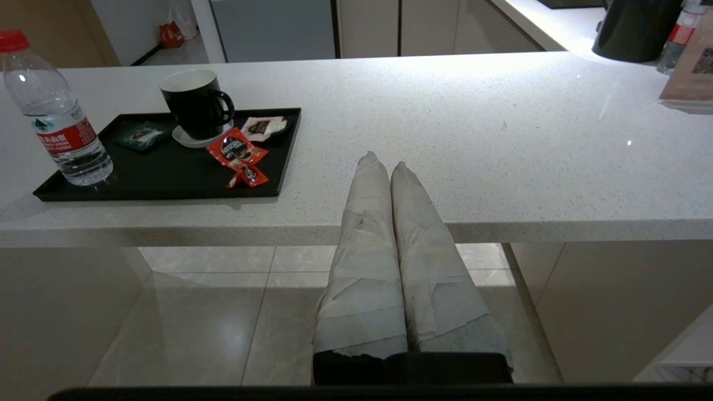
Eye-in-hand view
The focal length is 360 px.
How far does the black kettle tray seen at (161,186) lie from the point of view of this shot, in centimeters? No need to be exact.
Somewhere near 53 centimeters.

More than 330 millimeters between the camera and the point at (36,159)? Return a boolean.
true

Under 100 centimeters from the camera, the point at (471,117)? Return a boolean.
true

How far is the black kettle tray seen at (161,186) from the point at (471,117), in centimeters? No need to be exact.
My estimate is 53 centimeters.

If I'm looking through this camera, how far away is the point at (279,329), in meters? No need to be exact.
Roughly 1.28 meters from the viewpoint.

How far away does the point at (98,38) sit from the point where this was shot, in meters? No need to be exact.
2.75 meters, roughly.

